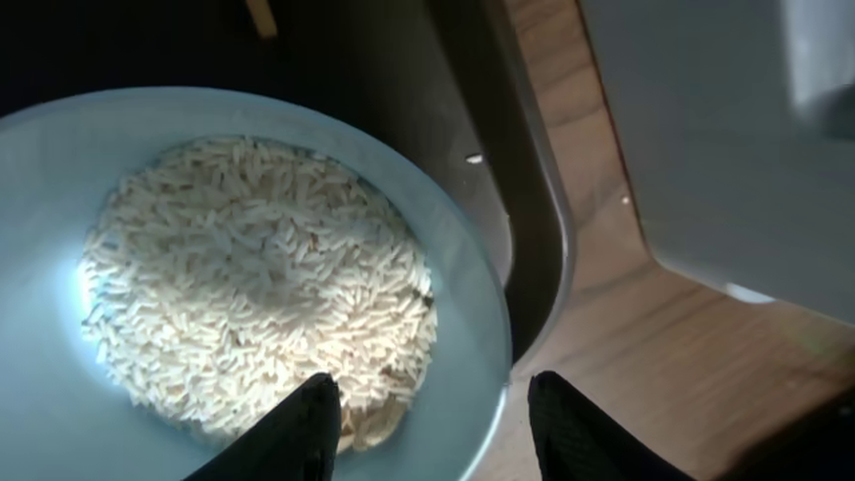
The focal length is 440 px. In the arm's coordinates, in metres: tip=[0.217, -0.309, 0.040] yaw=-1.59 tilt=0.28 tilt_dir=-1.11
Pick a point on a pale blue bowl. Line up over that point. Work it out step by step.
Pale blue bowl: pixel (460, 314)
Spot straight below the gripper: (402, 330)
Offset right in the picture ≈ 0.013 m
Offset up in the picture ≈ 0.009 m
Picture right, in the arm's axes = (cos(yaw), sin(yaw)) = (cos(-1.59), sin(-1.59)) = (-0.019, -1.000)
Picture up, in the arm's axes = (-sin(yaw), cos(yaw)) = (1.000, -0.019)
Move = offset right × picture right + offset up × picture up = 0.013 × (-0.019, -1.000) + 0.009 × (1.000, -0.019) = (0.009, -0.013) m
New position = tip + move = (0.217, -0.309) + (0.009, -0.013) = (0.226, -0.322) m
Length of the move = √(0.009² + (-0.013)²) = 0.016 m
Lined up already (within 0.02 m)? 0.016 < 0.02, so yes
